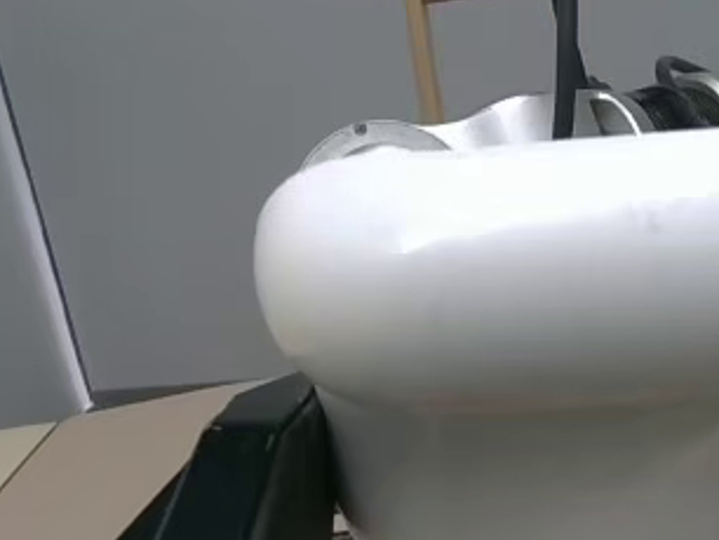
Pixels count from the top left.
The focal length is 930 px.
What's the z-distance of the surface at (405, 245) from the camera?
0.074 m.
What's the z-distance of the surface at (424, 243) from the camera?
0.074 m.
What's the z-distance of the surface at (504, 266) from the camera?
0.072 m.
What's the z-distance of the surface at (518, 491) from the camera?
0.087 m.
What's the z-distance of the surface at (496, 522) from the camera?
0.089 m.
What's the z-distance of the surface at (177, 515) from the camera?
0.073 m.
